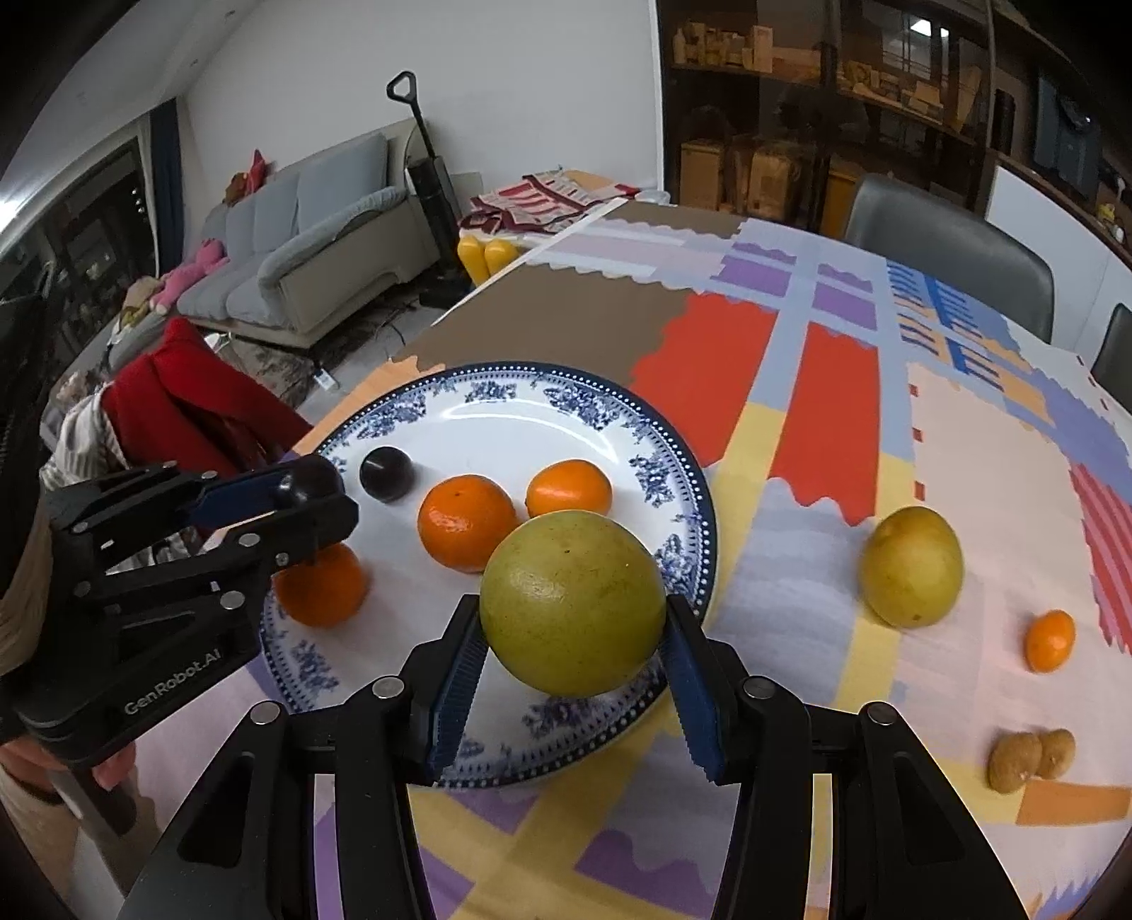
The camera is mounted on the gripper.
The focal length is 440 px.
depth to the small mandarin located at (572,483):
17.0 cm
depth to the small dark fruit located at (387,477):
19.3 cm
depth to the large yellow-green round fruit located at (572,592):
9.2 cm
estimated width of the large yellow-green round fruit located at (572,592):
4.4 cm
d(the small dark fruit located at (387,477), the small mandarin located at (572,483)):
9.0 cm
